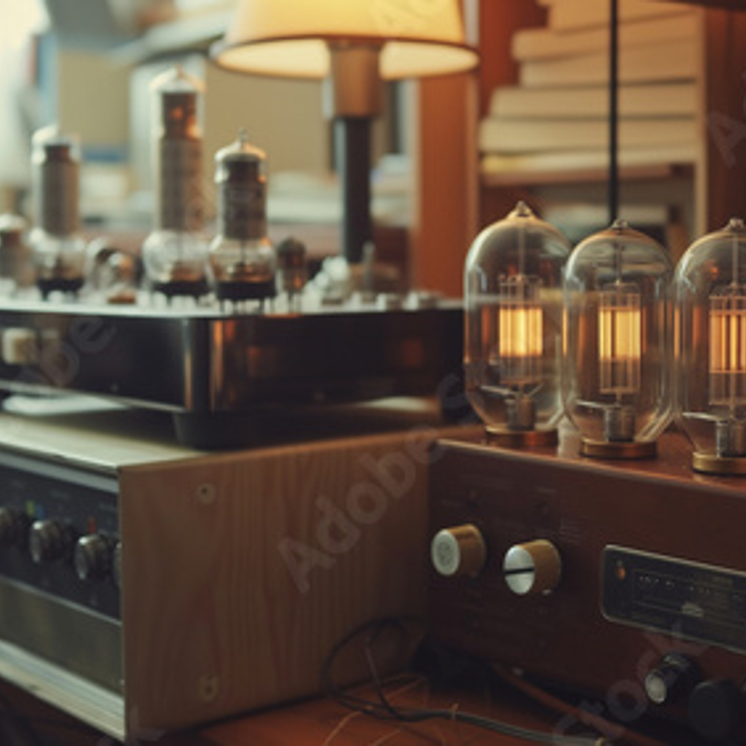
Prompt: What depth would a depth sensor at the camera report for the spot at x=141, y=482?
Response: 120 cm

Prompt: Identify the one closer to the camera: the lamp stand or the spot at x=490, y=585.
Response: the spot at x=490, y=585

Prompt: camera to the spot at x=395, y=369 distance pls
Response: 134 cm

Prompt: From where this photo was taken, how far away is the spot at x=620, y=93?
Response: 163 cm

